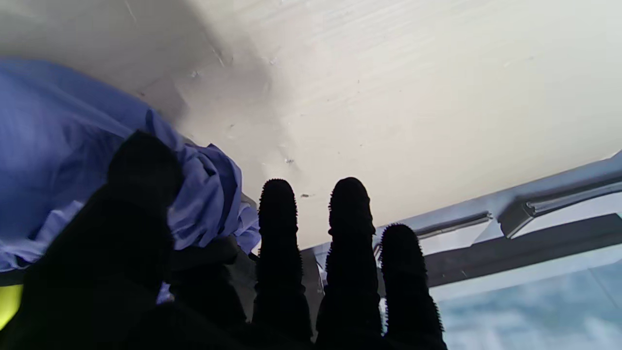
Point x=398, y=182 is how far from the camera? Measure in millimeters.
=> 380 mm
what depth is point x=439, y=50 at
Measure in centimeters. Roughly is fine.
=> 20 cm
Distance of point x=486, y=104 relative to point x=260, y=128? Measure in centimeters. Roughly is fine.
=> 23 cm
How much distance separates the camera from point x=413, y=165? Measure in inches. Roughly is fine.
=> 14 in
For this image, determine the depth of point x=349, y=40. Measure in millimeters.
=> 176 mm
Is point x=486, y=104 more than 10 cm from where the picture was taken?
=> yes
